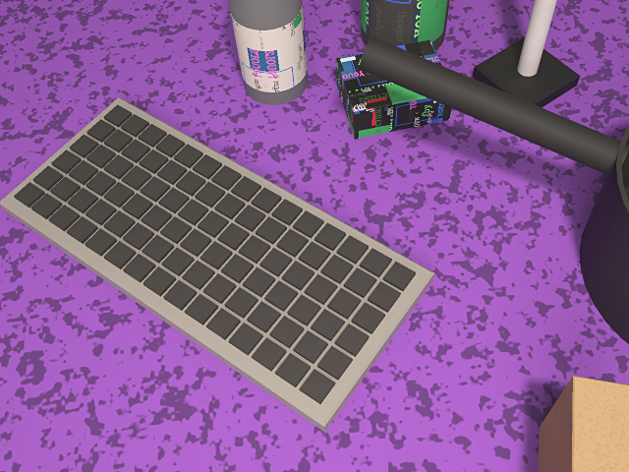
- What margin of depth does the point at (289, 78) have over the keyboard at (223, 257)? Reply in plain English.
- The point at (289, 78) is farther from the camera than the keyboard at (223, 257) by 8.0 centimetres.
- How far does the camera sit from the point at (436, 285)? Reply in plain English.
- The point at (436, 285) lies at roughly 49.6 centimetres from the camera.
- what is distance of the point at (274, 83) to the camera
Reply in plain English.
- From the viewpoint of this photo, the point at (274, 83) is 57.6 centimetres away.
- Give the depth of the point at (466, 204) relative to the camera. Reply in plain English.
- The point at (466, 204) has a depth from the camera of 53.2 centimetres.
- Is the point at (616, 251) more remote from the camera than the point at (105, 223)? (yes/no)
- no
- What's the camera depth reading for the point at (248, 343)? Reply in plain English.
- The distance between the lens and the point at (248, 343) is 46.0 centimetres.
